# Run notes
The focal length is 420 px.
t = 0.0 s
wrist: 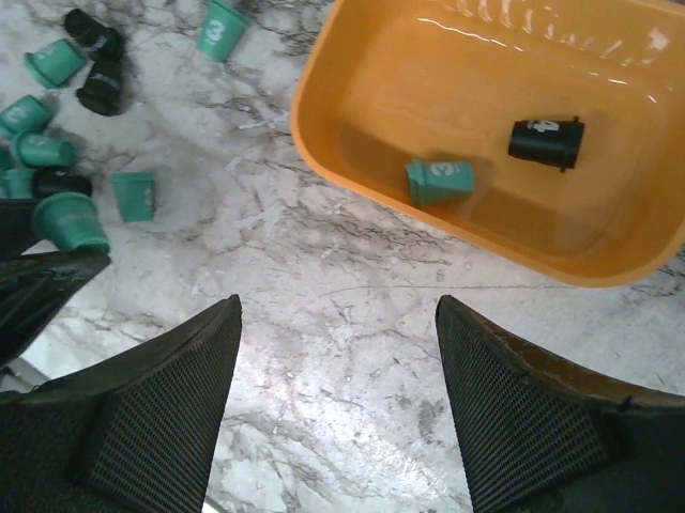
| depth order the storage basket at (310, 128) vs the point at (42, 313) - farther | The storage basket at (310, 128) |
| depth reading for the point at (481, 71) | 12.2 inches |
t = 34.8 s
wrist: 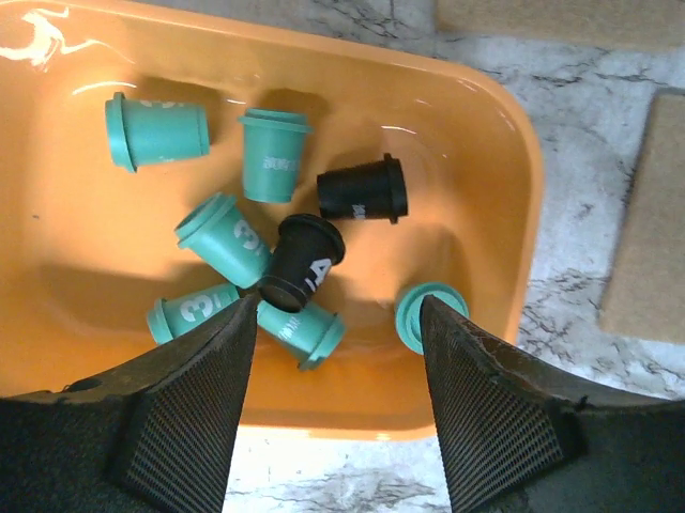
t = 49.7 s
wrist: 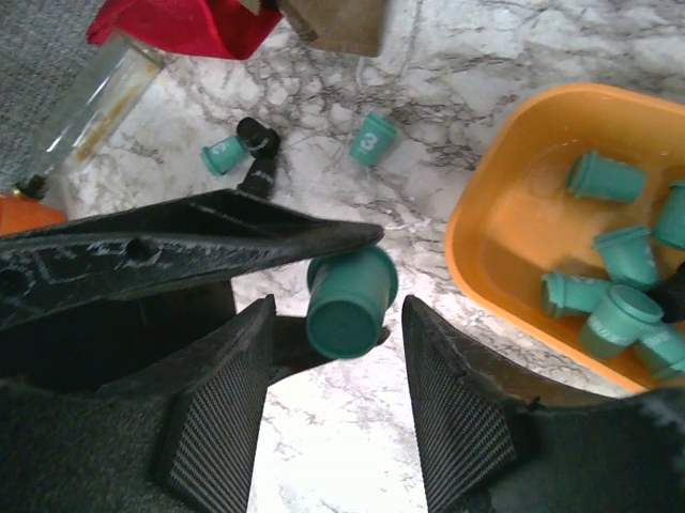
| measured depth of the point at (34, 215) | 20.7 inches |
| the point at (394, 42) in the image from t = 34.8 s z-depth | 8.9 inches |
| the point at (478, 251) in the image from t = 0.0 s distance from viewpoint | 12.2 inches |
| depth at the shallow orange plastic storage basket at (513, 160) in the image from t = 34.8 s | 7.3 inches |
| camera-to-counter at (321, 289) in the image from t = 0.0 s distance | 13.3 inches |
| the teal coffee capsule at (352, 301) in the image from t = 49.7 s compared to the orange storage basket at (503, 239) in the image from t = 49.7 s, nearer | The teal coffee capsule |
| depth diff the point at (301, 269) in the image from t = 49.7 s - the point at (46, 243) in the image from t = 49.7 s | 11.5 inches |
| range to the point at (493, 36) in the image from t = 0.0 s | 12.0 inches |
